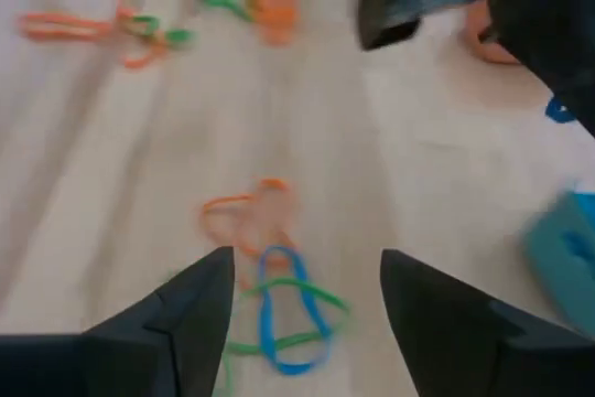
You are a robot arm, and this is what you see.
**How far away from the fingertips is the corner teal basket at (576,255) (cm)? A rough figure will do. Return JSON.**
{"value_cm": 21}

